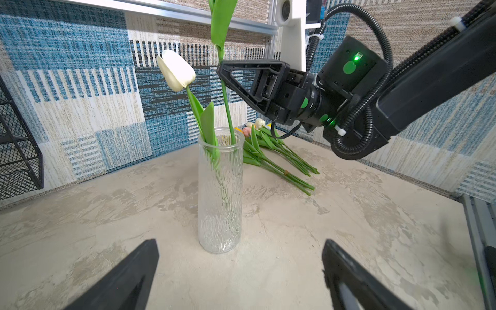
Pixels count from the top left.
L/R offset to the white tulip @ (x=178, y=72) from the tips? Use cm. Count right as positive.
Answer:
-6.2
how much to nudge the hand left or right for the vase
Use cm. Count right as positive.
Answer:
-2.2
up or down, tool frame, gripper line to the white tulip @ (x=178, y=72), how far
Use cm. Use signs: + is down.
Answer:
-7.3
Does the TCP fall short of the vase after 29 centimetres along its heading? (Y/N)
Answer:
N.
How much does the wrist need to advance for the fingertips to be even with the white tulip @ (x=178, y=72)? Use cm.
Answer:
14.3
